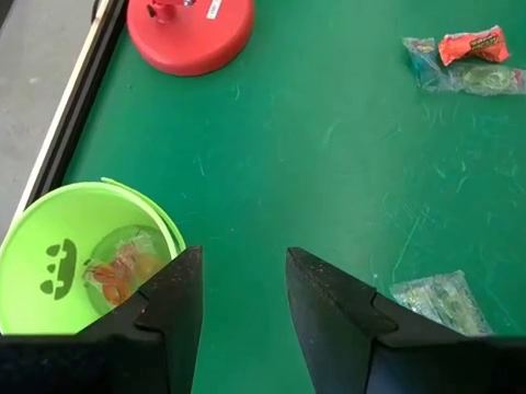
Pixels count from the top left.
Own-frame vertical gripper shift toward the orange-wrapped candy seen at (119, 271):
Down
lateral correction for the orange-wrapped candy seen at (119, 271):
Left
remaining stroke from fingertips to the orange-wrapped candy seen at (119, 271):
0.21 meters
